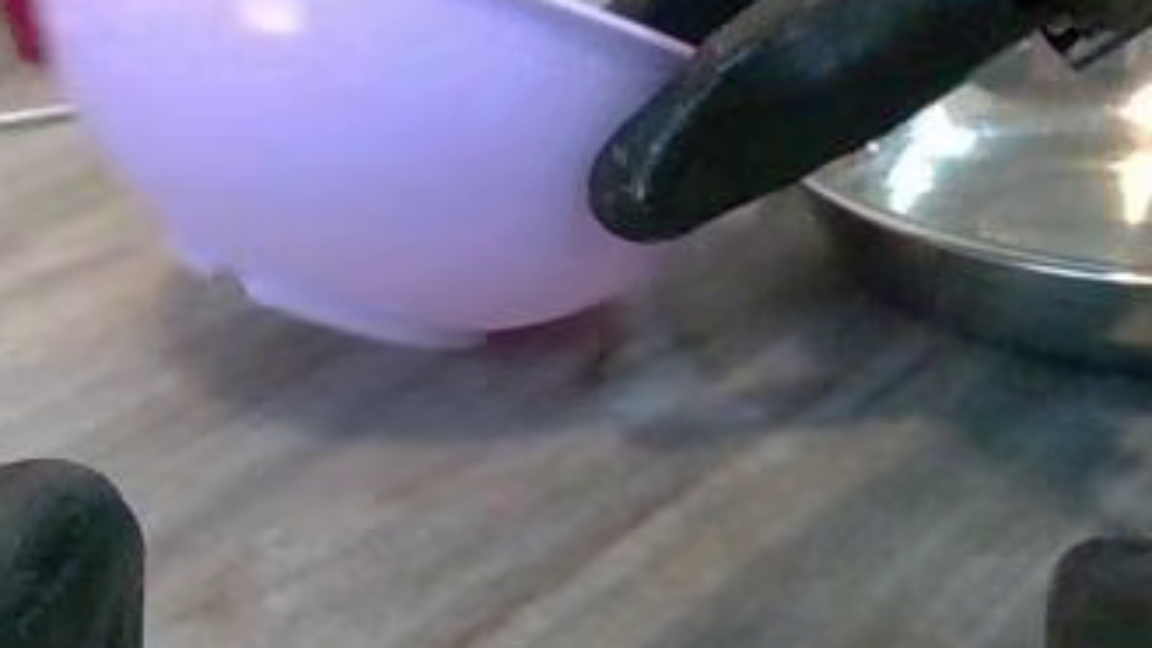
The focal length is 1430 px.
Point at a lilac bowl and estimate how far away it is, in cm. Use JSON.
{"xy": [358, 120], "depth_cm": 21.2}
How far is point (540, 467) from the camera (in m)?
0.252
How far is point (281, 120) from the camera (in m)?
0.214
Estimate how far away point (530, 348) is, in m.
0.287
